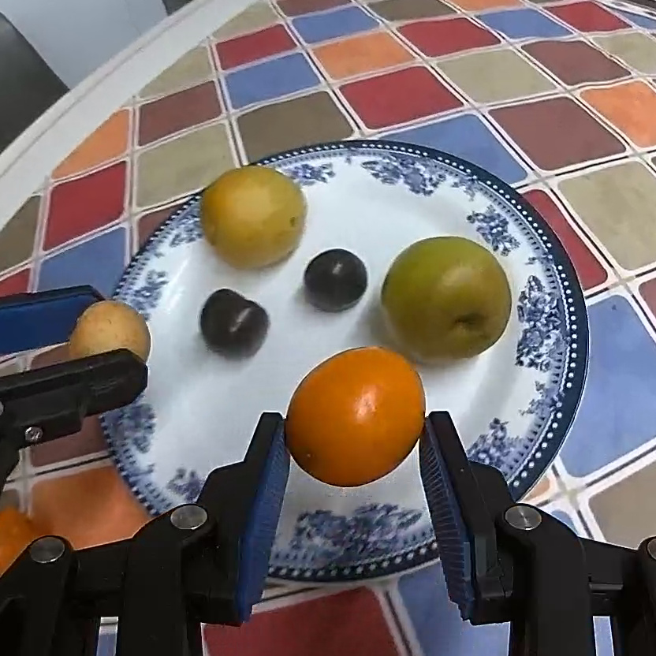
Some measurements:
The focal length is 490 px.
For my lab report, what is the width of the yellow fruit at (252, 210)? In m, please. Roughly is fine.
0.05 m

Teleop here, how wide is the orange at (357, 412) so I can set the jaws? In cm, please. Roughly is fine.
4 cm

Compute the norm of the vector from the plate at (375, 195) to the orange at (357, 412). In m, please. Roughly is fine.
0.16 m

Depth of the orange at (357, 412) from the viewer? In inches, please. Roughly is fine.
4 in

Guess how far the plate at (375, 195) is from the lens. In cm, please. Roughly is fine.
25 cm

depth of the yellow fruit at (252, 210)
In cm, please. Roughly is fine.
20 cm

